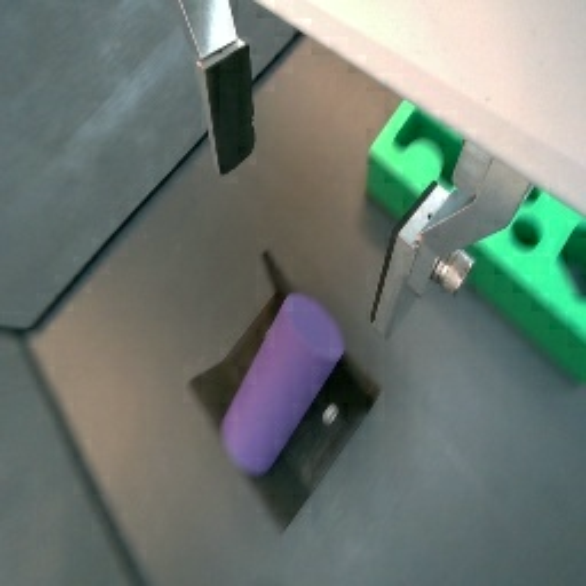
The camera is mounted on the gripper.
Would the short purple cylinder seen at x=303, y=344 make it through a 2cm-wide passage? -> no
